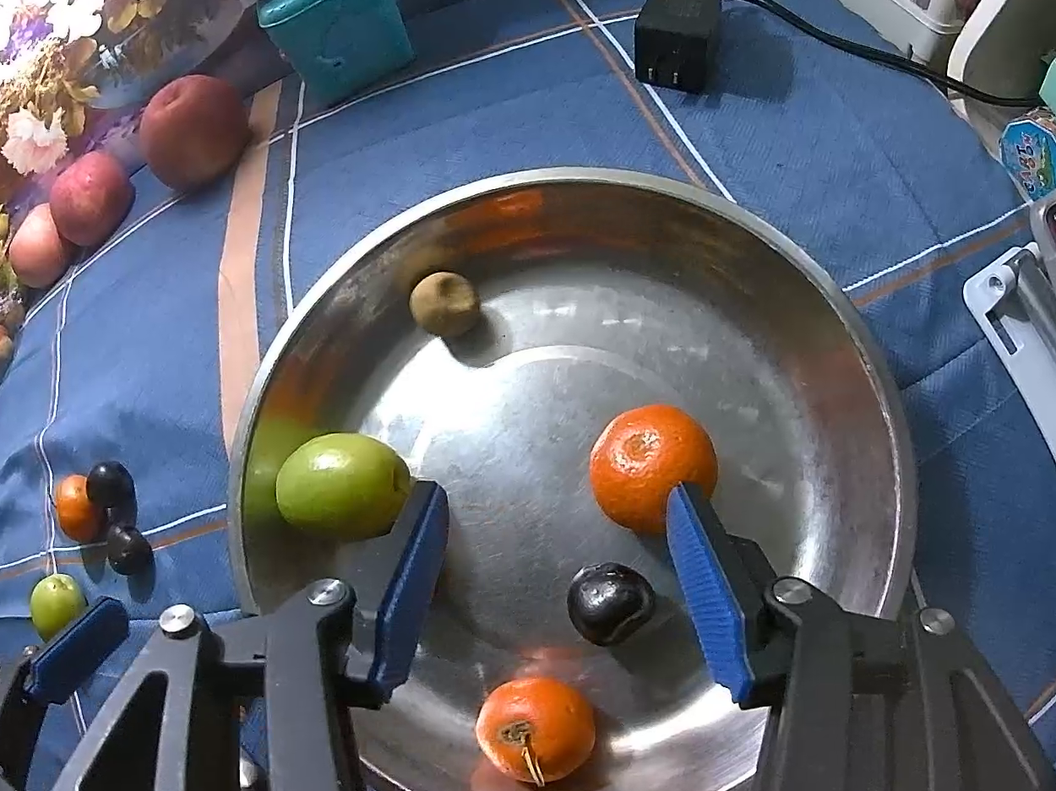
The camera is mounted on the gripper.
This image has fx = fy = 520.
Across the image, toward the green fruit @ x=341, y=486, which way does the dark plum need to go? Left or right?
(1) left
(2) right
(1)
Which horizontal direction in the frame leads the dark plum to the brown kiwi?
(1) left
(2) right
(1)
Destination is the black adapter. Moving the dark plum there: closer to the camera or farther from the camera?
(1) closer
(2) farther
(2)
